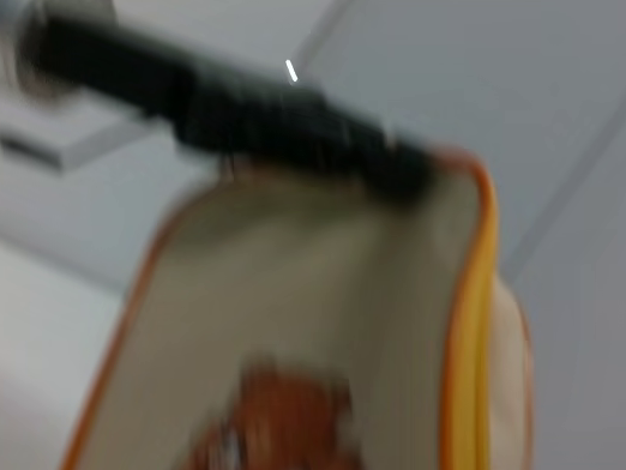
How distant is the spot at (260, 6) from the spot at (578, 94)?
A: 0.206 metres
B: 0.387 metres
B

How distant is the spot at (73, 80) from the spot at (434, 30)?
A: 0.586 metres
B: 0.155 metres
C: 0.301 metres
D: 1.140 metres
A

How distant is the spot at (92, 84) from the spot at (156, 31)?
A: 0.351 metres
B: 0.144 metres
C: 0.547 metres
D: 0.225 metres
C

